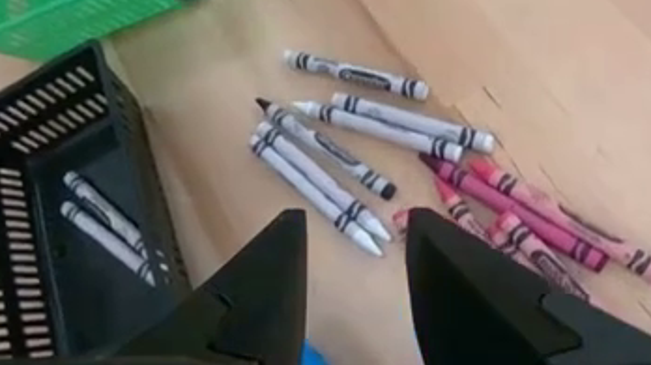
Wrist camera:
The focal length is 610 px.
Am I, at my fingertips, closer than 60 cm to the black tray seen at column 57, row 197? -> yep
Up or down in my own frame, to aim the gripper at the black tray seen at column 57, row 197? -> down
